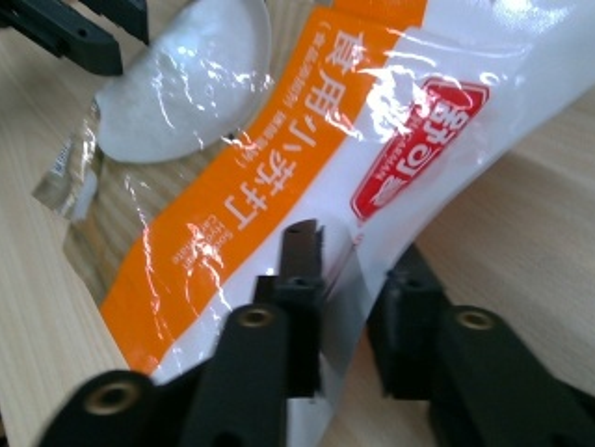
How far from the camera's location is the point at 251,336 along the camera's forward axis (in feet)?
0.209

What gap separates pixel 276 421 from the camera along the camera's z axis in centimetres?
4.8

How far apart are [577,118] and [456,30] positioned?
4.8cm

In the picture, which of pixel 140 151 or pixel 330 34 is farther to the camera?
pixel 140 151

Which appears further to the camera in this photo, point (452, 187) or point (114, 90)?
point (114, 90)

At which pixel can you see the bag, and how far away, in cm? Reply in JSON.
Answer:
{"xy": [279, 187], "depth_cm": 12.9}

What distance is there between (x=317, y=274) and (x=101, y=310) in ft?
0.338

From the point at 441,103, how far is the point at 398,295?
6.0cm

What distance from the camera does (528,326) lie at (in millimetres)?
106

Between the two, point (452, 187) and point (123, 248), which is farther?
point (123, 248)

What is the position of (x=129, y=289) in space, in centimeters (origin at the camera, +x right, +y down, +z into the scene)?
(-5.8, 2.3, 13.8)

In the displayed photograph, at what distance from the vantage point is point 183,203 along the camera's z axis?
141mm

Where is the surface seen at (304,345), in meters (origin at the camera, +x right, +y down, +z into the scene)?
(0.001, 0.022, 0.074)

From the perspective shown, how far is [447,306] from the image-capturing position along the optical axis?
0.239 ft

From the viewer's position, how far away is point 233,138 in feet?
0.476

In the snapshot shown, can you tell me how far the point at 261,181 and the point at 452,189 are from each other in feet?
0.219

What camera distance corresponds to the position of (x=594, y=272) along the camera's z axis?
0.104 m

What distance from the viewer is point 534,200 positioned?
0.386 feet
